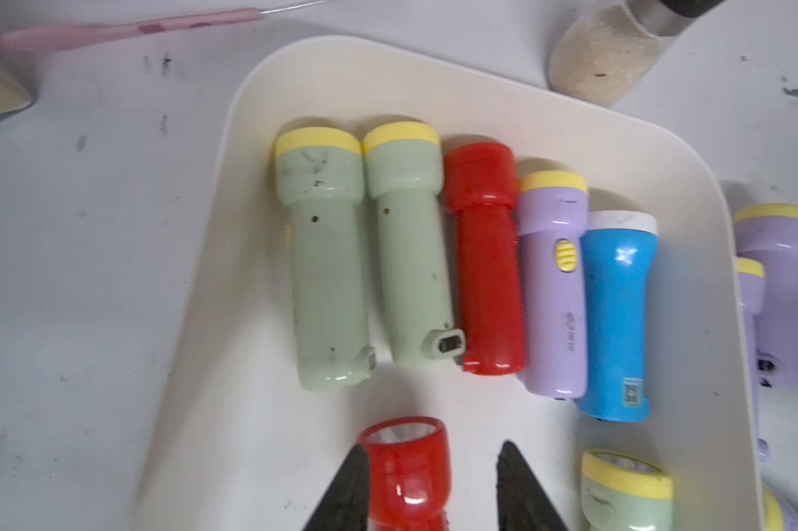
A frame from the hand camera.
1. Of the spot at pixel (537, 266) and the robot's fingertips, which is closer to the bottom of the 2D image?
the robot's fingertips
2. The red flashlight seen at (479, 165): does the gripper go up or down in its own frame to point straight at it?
up
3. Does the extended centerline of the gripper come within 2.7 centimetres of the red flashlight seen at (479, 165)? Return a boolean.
false
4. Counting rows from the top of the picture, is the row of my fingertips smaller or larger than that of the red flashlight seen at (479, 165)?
larger
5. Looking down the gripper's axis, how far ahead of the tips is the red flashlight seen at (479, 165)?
14 centimetres
